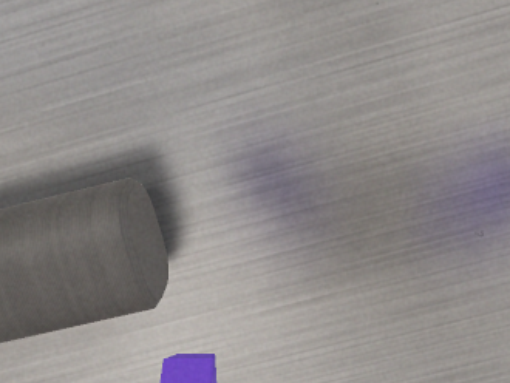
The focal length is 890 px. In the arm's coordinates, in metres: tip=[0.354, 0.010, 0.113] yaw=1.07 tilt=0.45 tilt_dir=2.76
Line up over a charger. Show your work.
Charger: pixel (42, 266)
Spot straight below the gripper: (405, 240)
Offset right in the picture ~ -0.064 m
Offset up in the picture ~ 0.003 m
Picture right, in the arm's axes = (cos(yaw), sin(yaw)) = (cos(1.07), sin(1.07)) = (0.480, 0.877)
Picture up, in the arm's axes = (-sin(yaw), cos(yaw)) = (-0.877, 0.480)
Move = offset right * picture right + offset up * picture up = -0.064 * (0.480, 0.877) + 0.003 * (-0.877, 0.480) = (-0.033, -0.055) m
New position = tip + move = (0.354, 0.010) + (-0.033, -0.055) = (0.321, -0.045) m
Length of the move = sqrt((-0.033)**2 + (-0.055)**2) = 0.064 m
Lined up already (within 0.02 m)? 0.064 >= 0.02, so no
